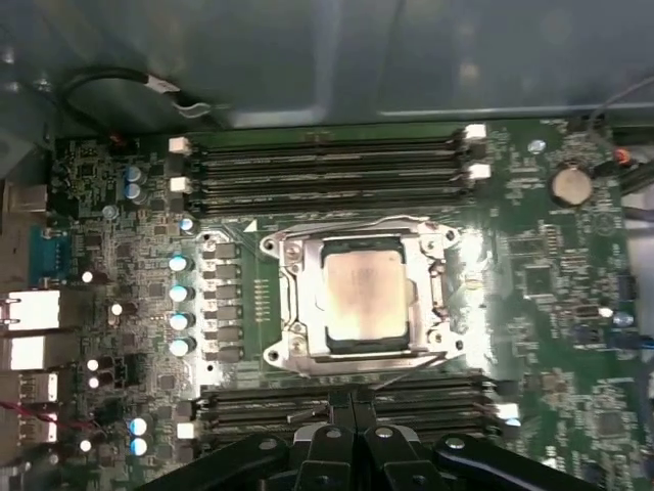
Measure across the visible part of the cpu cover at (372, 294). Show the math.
Real size ≈ 8.1 cm
Opposite edges: (280, 299), (442, 291)
Apparent size = √((442 - 280)² + (299 - 291)²) = 162 px
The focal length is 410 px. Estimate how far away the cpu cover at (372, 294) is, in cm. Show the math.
Depth = focal length × real size / apparent size = 410 × 8.1 / 162 = 20.5 cm
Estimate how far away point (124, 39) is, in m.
0.144
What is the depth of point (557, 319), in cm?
20.9
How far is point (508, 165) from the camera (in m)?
0.217
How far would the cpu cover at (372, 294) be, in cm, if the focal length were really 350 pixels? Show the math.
Depth = focal length × real size / apparent size = 350 × 8.1 / 162 = 17.5 cm
